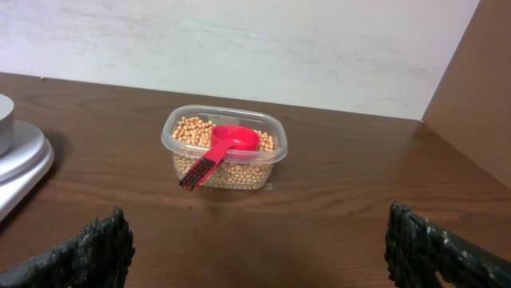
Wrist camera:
1. Along the approach direction, how far must the gripper still advance to reach the white scale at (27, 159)? Give it in m. No need to be exact.
0.18 m
2. Is the white scale left or right of the robot hand?
left
3. Operator question: is the red scoop to the gripper's left in this view?
yes
4. how far ahead of the gripper tips is the red scoop along its axis
Give it in m. No need to be exact.
0.26 m
